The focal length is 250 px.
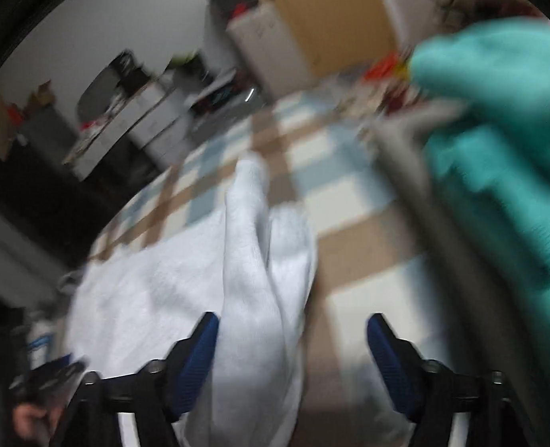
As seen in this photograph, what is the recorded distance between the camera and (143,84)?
3.939 feet

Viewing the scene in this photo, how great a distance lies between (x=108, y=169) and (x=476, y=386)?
222.1 cm

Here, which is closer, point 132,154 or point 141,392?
point 141,392

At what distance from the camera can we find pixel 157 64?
1377 mm

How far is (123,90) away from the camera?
49.54 inches

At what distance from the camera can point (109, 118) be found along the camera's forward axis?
1.28 metres

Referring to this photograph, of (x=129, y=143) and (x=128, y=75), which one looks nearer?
(x=128, y=75)

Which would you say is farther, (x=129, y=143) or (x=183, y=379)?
(x=129, y=143)

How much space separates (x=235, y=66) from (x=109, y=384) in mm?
1908

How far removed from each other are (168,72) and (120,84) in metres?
0.35

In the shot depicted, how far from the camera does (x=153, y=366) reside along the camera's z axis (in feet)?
0.23

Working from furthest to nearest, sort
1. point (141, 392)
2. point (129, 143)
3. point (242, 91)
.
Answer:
point (129, 143) → point (242, 91) → point (141, 392)

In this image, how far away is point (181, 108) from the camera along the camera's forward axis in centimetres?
133.7

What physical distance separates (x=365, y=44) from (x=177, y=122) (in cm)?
151.0

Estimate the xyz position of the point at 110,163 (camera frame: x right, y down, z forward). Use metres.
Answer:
(-1.339, -0.519, 1.642)

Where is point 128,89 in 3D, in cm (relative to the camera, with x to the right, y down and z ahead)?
(-92.8, -87.0, 119.0)

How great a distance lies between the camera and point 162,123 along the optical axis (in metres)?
1.35

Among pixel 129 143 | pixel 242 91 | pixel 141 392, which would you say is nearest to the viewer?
pixel 141 392

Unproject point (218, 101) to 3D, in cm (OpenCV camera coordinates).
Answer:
(-29.9, -63.2, 114.0)

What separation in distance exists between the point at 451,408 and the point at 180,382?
0.280 feet

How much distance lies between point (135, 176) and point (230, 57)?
3.603 feet

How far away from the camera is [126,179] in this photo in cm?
166.6

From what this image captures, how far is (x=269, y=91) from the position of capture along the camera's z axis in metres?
1.27
